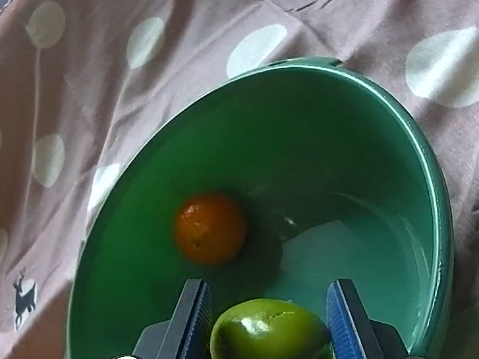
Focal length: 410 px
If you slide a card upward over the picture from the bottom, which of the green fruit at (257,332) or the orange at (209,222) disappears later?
the orange
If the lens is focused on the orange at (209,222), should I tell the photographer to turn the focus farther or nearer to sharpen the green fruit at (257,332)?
nearer
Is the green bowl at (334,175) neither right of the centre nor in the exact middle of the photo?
no
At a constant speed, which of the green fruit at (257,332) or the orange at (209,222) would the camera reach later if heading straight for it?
the orange
